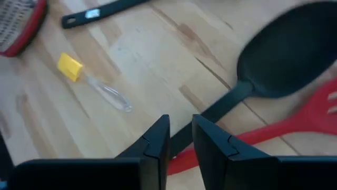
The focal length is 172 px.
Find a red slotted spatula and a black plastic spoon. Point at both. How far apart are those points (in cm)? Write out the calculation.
Red slotted spatula: at (316, 113), depth: about 15.7 cm
Black plastic spoon: at (287, 55), depth: about 16.4 cm
Difference in the image plane: about 5.9 cm
Depth difference = 16.4 - 15.7 = 0.7 cm
Straight-line distance = sqrt(difference in the image plane^2 + depth difference^2) = sqrt(5.9^2 + 0.7^2) = 5.9 cm
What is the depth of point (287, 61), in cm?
16.5
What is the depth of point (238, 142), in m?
0.070
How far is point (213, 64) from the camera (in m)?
0.210
